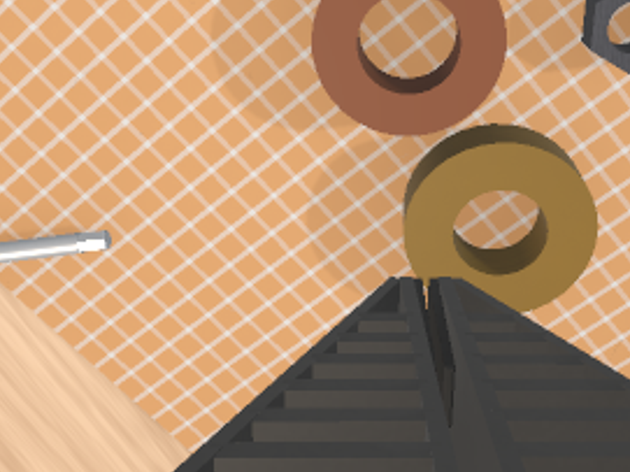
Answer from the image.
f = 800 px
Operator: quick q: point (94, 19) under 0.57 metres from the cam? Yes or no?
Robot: Yes.
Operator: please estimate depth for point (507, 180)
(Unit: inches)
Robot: 10.1
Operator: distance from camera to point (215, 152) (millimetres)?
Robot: 282
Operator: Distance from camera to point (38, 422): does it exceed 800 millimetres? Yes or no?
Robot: No.
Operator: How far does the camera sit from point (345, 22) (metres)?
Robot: 0.238
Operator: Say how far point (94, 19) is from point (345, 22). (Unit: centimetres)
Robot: 8.6
